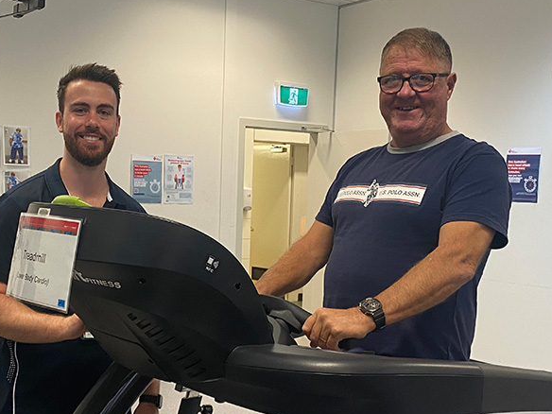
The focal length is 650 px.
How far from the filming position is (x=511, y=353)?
4868 mm

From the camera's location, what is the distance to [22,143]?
4.55m

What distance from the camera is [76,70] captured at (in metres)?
1.68

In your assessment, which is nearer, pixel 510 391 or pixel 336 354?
pixel 336 354

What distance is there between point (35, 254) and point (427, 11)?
17.1ft

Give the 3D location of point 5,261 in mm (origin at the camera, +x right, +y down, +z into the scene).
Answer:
(-628, 126, 1468)

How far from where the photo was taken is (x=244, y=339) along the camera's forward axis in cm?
96

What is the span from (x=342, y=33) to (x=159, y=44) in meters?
1.94

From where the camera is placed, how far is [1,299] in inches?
56.3

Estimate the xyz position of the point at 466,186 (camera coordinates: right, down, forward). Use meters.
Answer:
(0.46, -0.05, 1.61)

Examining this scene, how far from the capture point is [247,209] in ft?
22.6

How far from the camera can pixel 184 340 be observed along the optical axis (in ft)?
2.97

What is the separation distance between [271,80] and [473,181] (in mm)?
4371

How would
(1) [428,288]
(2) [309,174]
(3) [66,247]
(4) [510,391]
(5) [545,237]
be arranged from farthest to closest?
(2) [309,174], (5) [545,237], (1) [428,288], (4) [510,391], (3) [66,247]

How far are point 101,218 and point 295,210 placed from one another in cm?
672

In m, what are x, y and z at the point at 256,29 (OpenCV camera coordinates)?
(-0.17, -1.55, 5.70)

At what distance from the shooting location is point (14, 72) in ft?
14.7

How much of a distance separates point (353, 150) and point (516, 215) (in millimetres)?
1653

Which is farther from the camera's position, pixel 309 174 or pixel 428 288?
pixel 309 174

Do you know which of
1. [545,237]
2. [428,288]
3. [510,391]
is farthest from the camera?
[545,237]

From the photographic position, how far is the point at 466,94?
5.25 metres

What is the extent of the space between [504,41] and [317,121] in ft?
6.05

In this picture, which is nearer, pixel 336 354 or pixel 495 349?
pixel 336 354
